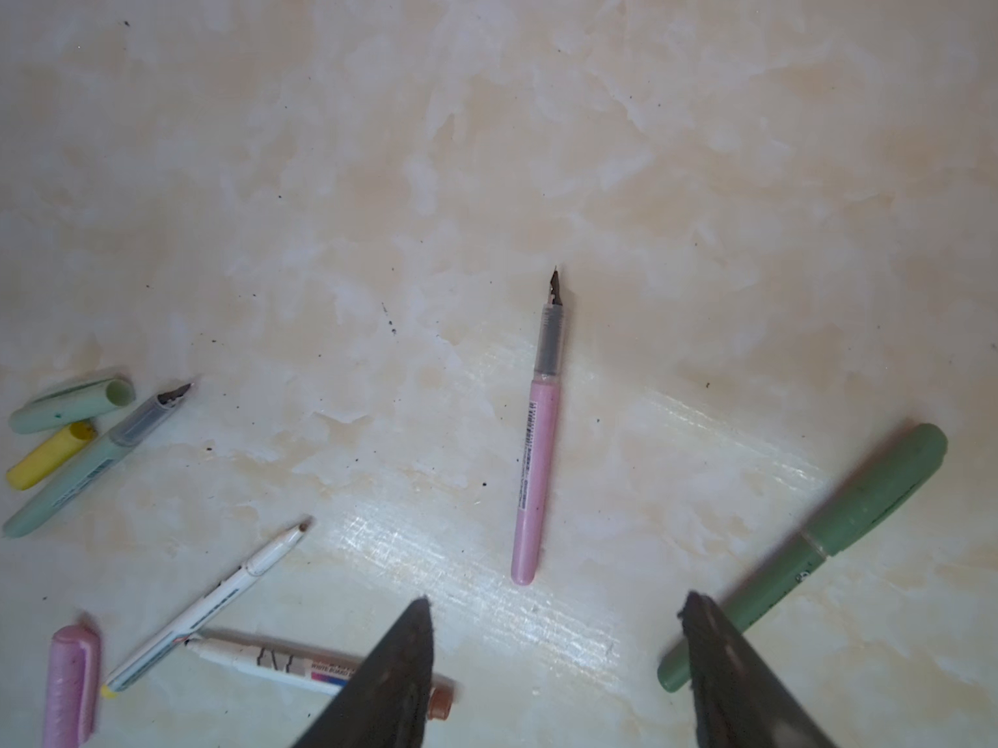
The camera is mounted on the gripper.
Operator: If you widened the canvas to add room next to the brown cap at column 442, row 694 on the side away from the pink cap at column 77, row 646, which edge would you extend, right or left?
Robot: Right.
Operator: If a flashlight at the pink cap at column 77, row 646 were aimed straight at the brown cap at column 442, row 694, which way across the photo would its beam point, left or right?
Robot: Right.
